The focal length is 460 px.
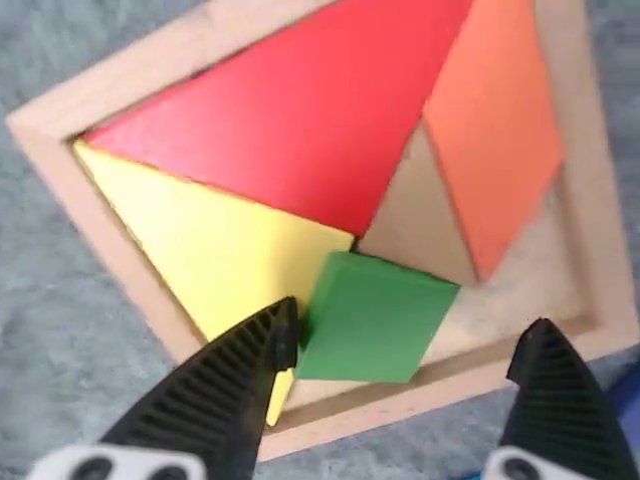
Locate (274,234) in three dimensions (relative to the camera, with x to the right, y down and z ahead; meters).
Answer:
(-0.011, -0.001, 0.116)

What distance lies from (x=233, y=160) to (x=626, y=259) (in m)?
0.100

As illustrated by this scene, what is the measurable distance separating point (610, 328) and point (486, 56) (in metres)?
0.080

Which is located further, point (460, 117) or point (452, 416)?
point (452, 416)

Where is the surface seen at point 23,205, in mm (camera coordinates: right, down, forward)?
(-79, -9, 121)

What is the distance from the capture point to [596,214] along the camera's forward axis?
0.110 metres

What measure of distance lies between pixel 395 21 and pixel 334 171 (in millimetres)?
34

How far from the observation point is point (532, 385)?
93 mm

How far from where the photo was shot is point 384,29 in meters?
0.095

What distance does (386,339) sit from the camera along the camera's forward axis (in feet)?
0.408

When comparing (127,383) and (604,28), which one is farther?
(127,383)

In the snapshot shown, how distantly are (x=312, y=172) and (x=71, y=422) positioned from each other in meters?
0.128

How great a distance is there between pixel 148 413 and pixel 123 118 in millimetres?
64

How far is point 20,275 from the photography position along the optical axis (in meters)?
0.131

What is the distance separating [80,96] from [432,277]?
0.094m

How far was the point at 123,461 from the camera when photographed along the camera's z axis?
0.235ft

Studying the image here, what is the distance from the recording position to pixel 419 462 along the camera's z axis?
15.6cm

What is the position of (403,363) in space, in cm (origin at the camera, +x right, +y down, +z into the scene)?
(2.4, 3.5, 13.0)

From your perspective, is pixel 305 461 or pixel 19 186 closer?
pixel 19 186

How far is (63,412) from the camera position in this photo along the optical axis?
158mm

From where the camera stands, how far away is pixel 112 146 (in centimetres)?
10.7
